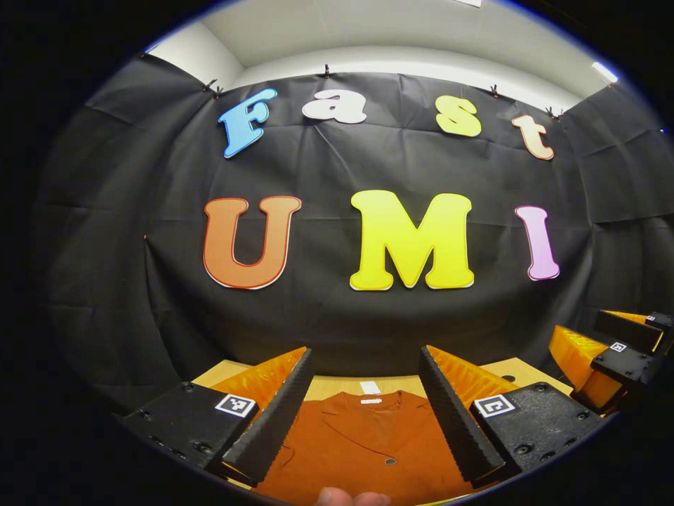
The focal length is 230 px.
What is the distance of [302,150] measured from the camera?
0.591 m

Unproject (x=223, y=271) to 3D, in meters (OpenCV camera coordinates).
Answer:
(-0.326, 0.057, 0.582)

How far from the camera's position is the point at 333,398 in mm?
435

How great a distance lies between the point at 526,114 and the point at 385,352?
1.206 metres

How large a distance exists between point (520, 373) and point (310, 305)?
67.2 cm

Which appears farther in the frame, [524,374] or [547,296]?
[547,296]

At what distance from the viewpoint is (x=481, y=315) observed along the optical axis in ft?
1.719

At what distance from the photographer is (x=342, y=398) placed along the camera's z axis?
17.00 inches

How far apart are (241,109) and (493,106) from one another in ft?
3.232

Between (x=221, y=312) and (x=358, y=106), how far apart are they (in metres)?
0.836

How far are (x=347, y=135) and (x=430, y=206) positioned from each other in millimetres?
338

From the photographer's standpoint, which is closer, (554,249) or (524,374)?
(524,374)

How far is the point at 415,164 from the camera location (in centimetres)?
56.3

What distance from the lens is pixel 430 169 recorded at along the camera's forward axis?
1.834 feet

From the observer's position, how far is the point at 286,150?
23.41 inches

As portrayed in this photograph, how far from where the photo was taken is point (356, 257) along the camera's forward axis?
1.840 ft

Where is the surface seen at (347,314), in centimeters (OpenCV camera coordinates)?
(2.3, 17.9, 55.7)

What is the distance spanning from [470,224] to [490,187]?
0.164 m

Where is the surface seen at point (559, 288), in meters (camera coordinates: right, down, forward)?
(0.782, 0.145, 0.495)

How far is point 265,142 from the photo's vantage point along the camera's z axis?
60.0cm
